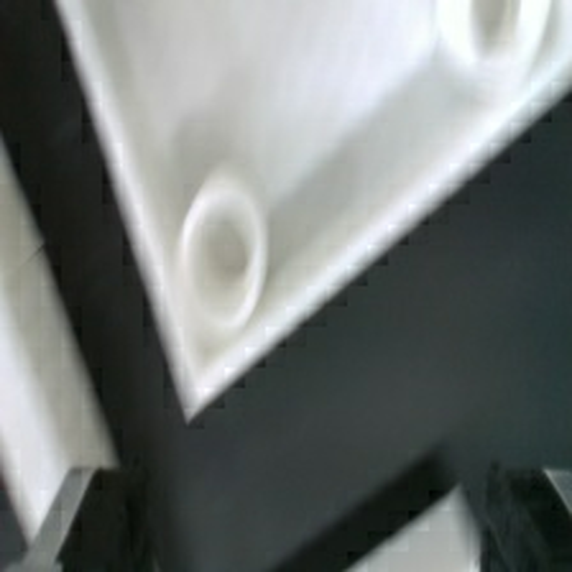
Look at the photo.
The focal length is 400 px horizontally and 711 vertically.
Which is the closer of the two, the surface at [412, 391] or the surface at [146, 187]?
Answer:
the surface at [146, 187]
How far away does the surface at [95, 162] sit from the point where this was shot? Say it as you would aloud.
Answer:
eighteen centimetres
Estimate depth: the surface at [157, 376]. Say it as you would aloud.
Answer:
nineteen centimetres
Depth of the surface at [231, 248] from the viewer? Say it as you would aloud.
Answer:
eighteen centimetres
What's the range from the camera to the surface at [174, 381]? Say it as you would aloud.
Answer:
nineteen centimetres
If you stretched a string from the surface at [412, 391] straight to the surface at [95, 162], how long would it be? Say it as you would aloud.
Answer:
sixteen centimetres
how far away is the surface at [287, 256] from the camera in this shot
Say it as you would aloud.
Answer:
nineteen centimetres
